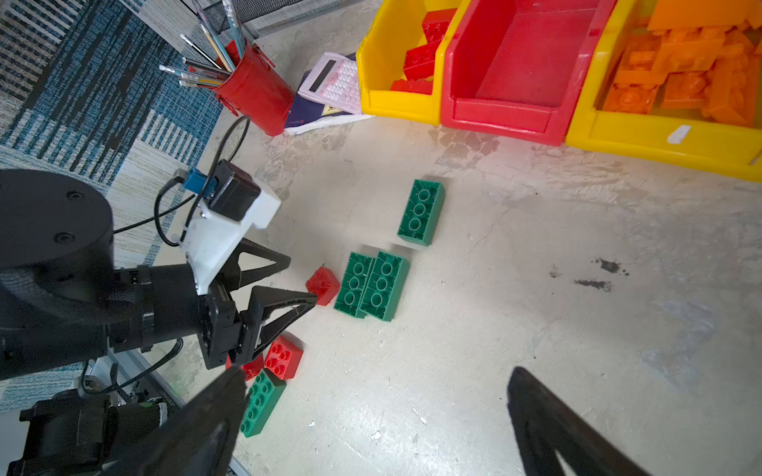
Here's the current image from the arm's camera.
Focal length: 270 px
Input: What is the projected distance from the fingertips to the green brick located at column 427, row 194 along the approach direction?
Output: roughly 22.2 cm
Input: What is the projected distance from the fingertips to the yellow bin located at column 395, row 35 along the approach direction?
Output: roughly 36.4 cm
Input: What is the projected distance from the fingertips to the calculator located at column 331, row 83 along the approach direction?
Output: roughly 41.5 cm
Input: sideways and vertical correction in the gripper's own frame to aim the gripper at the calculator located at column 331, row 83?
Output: left 6.5 cm, then up 9.6 cm
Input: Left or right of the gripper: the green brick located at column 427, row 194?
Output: right
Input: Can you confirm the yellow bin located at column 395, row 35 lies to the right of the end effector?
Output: yes
